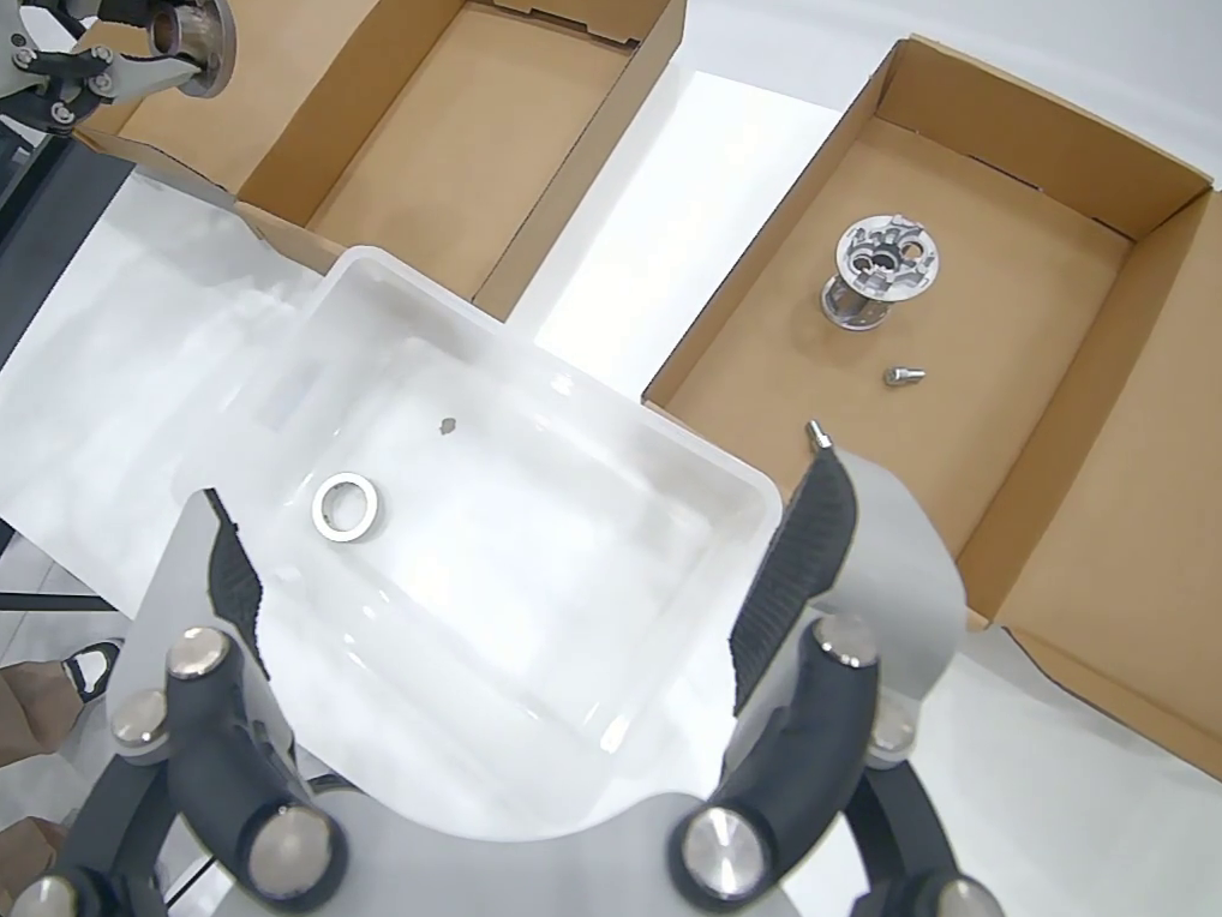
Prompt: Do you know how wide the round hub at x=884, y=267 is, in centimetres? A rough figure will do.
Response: 5 centimetres

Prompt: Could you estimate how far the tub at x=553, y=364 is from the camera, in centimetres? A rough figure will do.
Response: 33 centimetres

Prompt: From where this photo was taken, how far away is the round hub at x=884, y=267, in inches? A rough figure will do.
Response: 13 inches

